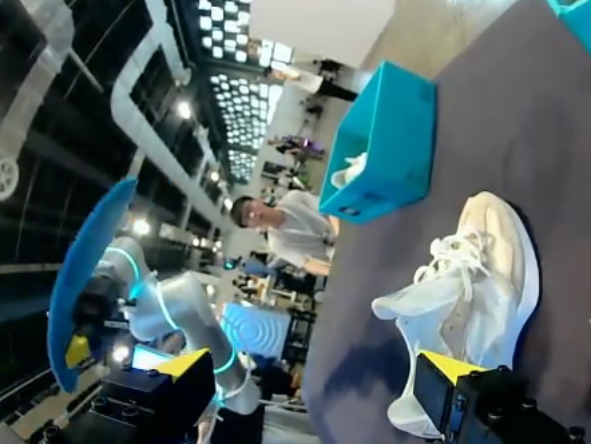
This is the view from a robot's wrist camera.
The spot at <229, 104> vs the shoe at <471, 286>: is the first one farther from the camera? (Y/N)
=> Y
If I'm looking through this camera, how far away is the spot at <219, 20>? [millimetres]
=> 5135 millimetres
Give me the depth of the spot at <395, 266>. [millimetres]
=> 550 millimetres
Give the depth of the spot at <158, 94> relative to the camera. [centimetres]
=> 569.1 centimetres
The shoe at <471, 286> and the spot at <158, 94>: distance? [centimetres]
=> 721.0 centimetres
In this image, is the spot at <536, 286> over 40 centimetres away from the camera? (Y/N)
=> N
